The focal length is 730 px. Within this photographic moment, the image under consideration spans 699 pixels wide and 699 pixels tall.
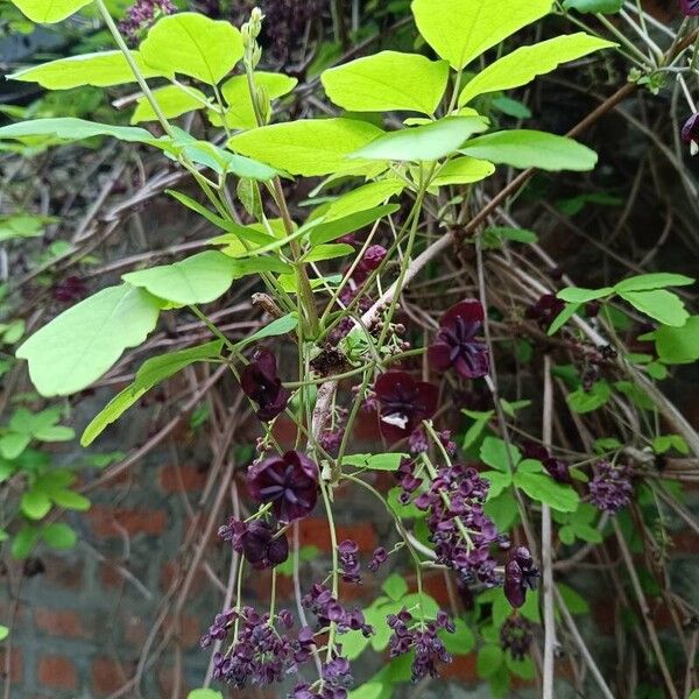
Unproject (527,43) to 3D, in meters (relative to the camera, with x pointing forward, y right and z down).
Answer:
(1.23, 0.30, -0.52)

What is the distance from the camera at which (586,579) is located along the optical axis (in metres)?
1.23

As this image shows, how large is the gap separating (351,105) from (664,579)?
86 centimetres

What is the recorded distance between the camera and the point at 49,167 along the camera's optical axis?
69.5 inches

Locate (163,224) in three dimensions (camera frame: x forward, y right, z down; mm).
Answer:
(1675, -426, -287)

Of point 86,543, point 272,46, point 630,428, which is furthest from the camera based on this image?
point 86,543

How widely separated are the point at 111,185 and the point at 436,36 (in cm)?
126

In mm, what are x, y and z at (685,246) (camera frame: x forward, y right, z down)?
(1284, 590, -181)

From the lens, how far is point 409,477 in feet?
1.61

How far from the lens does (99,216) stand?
1533 mm

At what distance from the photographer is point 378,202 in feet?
1.50

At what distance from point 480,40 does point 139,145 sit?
1.34 meters

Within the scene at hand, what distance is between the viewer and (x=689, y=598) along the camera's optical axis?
3.79 feet

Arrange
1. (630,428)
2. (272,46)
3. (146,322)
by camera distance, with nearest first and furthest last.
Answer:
(146,322)
(630,428)
(272,46)

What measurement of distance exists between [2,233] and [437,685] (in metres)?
1.11

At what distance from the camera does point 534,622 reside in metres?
1.07

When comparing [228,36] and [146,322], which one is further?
[228,36]

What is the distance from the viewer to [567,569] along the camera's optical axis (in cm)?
118

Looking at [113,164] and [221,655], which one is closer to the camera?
[221,655]

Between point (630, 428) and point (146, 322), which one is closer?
point (146, 322)

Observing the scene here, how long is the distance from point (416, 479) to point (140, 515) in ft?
4.05

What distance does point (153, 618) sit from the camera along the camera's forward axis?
1539 mm

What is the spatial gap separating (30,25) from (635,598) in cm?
158
